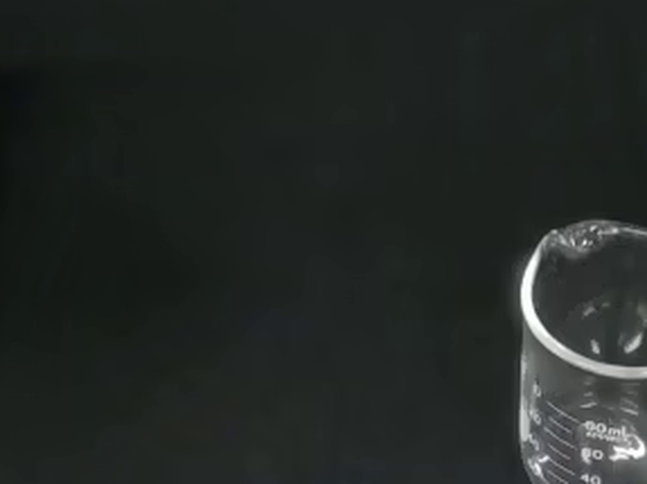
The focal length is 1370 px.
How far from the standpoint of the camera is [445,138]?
52.9 cm

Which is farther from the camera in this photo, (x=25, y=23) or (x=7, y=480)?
(x=25, y=23)

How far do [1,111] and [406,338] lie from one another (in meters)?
0.205

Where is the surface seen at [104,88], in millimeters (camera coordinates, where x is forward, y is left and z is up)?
(564, 91, 64)

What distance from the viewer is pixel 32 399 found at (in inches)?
18.01

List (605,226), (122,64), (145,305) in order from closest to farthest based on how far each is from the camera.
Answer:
(605,226) → (145,305) → (122,64)

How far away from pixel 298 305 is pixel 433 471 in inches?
3.16

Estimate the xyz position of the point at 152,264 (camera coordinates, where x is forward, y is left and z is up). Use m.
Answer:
(0.494, 0.062, -0.008)

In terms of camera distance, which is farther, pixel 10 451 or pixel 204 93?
pixel 204 93

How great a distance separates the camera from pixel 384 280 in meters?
0.482

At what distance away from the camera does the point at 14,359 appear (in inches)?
18.50

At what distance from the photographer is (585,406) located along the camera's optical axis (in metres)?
0.380

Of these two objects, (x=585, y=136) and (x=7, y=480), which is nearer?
(x=7, y=480)

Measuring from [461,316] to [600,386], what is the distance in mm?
102

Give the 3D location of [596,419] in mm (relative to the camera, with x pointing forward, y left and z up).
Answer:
(382, -73, -48)

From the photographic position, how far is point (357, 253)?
49.2cm

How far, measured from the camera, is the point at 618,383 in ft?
1.207

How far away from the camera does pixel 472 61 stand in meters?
0.559

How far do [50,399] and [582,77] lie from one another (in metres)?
0.243

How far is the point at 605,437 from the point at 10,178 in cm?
25.7

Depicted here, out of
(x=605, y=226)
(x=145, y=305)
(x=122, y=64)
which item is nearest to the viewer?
(x=605, y=226)

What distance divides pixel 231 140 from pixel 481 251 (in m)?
0.112

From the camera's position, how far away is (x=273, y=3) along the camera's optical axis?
0.596 m
